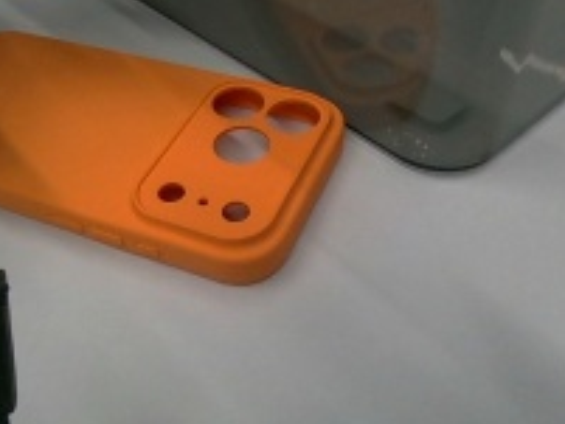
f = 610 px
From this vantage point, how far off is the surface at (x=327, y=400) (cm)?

14.4

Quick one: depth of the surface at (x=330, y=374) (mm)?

149

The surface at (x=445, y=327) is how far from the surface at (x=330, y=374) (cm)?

3.3

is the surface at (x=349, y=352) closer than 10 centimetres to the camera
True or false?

false

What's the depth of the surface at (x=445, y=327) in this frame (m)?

0.158

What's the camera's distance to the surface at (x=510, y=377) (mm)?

148

